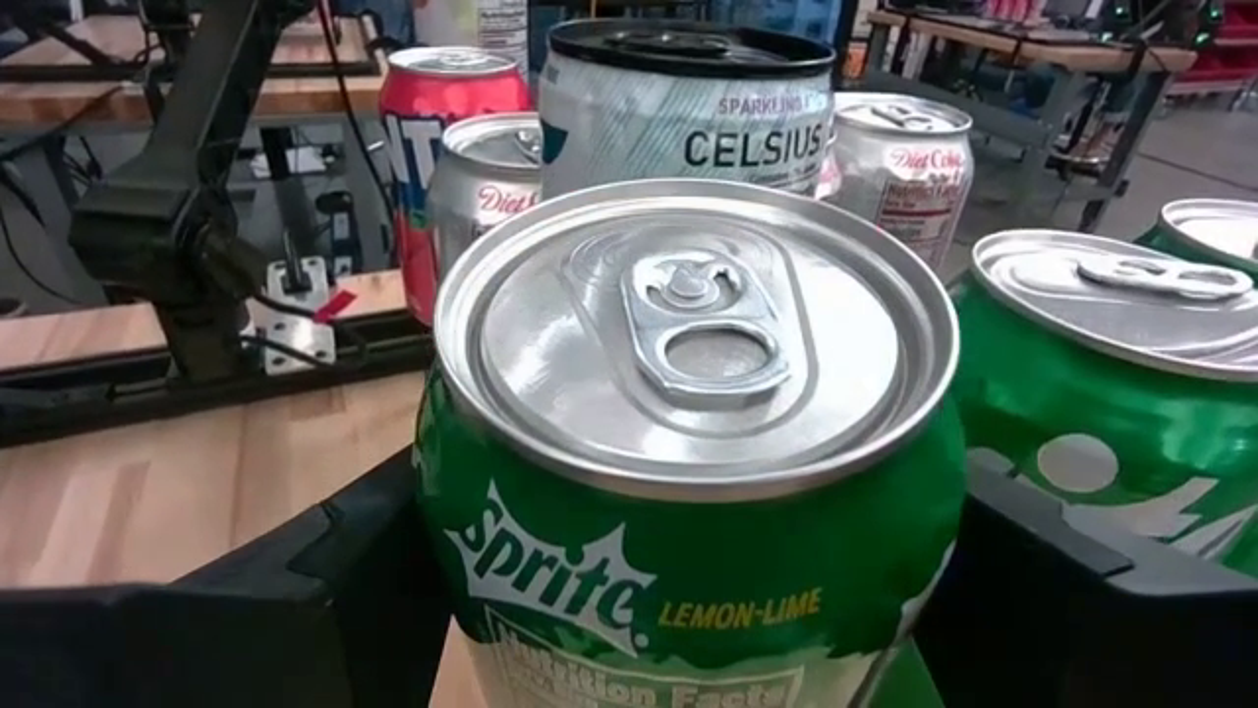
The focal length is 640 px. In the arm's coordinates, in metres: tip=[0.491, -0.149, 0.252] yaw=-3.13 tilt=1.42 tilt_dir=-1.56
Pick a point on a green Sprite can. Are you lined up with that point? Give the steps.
Green Sprite can: at (688, 531)
Spot straight below the gripper: (685, 455)
Error right in the image ≈ -0.005 m
Error up in the image ≈ -0.042 m
Image right, in the arm's axes = (cos(yaw), sin(yaw)) = (cos(-3.13), sin(-3.13)) = (-1.000, -0.012)
Image up, in the arm's axes = (-sin(yaw), cos(yaw)) = (0.012, -1.000)
Move = error right · image right + error up · image up = -0.005 · (-1.000, -0.012) + (-0.042) · (0.012, -1.000) = (0.004, 0.042) m
Target = tip + move = (0.491, -0.149) + (0.004, 0.042) = (0.495, -0.107) m
Length of the move = √(0.004² + 0.042²) = 0.042 m
Lined up (within 0.02 m)? 0.042 ≥ 0.02, so no
